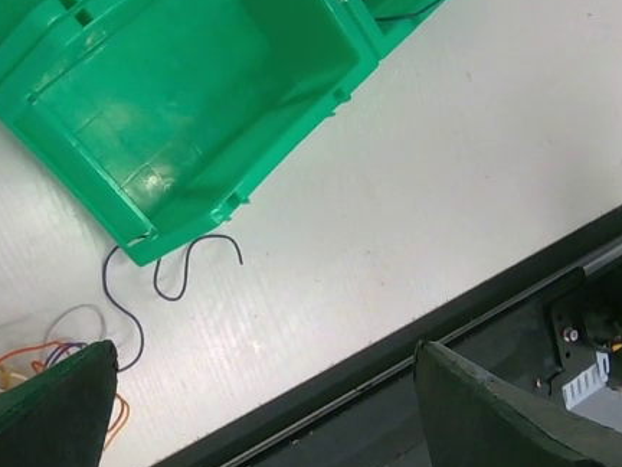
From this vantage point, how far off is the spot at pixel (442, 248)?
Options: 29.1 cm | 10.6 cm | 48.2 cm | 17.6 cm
48.2 cm
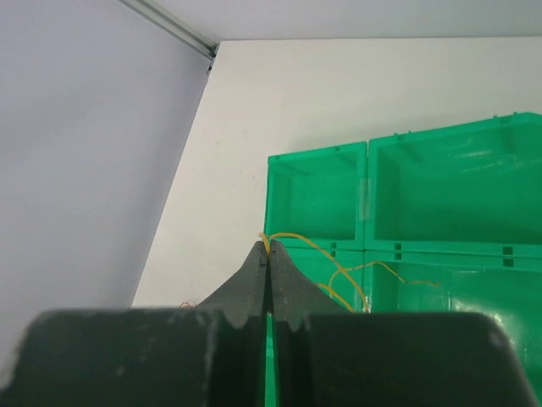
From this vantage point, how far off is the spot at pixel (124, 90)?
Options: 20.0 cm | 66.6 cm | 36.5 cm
66.6 cm
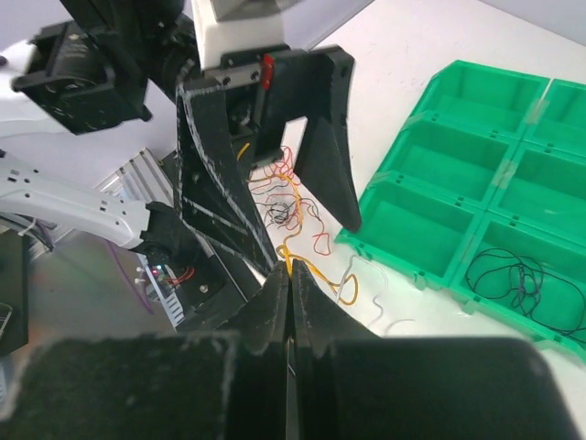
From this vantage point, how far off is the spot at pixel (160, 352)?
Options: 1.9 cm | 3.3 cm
3.3 cm
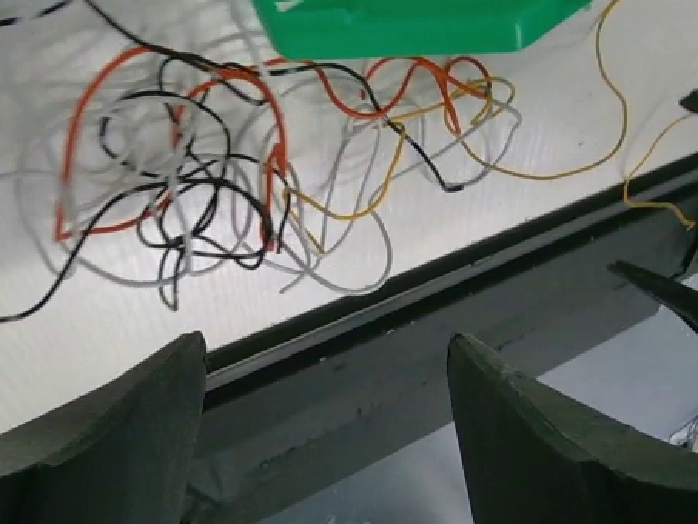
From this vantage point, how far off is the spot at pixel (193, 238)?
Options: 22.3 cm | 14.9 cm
22.3 cm
